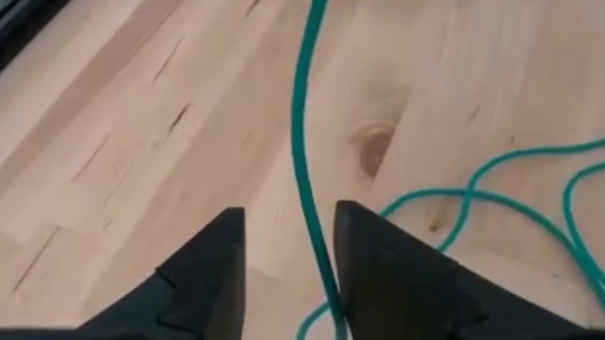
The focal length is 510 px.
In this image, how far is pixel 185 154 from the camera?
0.24 metres

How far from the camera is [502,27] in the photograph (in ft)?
0.85

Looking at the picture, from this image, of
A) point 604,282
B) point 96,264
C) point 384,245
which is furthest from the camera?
point 96,264

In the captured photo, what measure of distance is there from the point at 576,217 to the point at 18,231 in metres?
0.23

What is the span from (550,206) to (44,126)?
0.24m

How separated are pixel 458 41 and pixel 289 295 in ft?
0.49

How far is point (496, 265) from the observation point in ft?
0.65

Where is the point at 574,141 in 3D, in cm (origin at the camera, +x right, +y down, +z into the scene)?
(11.1, -1.2, 22.2)

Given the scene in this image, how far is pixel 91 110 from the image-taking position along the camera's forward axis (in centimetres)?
25.7

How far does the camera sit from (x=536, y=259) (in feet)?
0.65

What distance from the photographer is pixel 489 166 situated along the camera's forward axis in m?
0.22

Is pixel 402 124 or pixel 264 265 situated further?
pixel 402 124

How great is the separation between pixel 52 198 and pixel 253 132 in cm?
10.0

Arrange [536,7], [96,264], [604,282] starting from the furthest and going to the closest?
[536,7]
[96,264]
[604,282]

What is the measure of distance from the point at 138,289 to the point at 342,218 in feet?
0.14

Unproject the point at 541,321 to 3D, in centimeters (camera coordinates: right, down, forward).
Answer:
(2.8, 1.8, 6.4)

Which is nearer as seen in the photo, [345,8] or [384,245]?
[384,245]

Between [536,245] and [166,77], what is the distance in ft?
0.62

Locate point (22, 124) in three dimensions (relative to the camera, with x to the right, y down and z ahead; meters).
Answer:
(-0.151, -0.024, 0.256)

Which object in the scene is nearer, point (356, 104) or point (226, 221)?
point (226, 221)

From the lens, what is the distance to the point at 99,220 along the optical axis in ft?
0.72

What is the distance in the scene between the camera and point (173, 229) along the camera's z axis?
0.22 meters

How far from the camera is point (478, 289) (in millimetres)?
72
